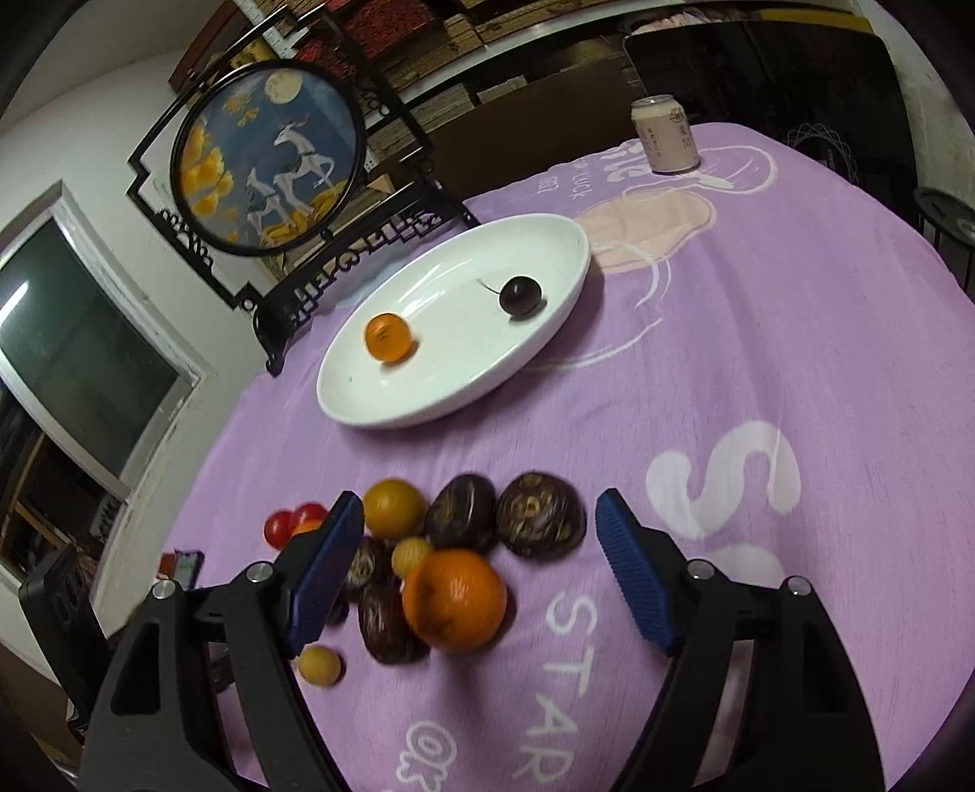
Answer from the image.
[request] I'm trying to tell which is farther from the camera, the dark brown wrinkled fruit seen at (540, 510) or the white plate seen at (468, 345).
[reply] The white plate
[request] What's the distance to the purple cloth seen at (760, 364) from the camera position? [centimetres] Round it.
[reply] 15 centimetres
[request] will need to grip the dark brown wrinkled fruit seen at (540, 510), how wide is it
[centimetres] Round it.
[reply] 4 centimetres
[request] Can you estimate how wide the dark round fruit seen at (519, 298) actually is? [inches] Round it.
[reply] 1 inch
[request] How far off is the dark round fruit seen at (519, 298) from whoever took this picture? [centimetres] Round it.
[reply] 25 centimetres
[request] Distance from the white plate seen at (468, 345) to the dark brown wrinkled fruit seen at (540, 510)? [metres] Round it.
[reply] 0.16 metres
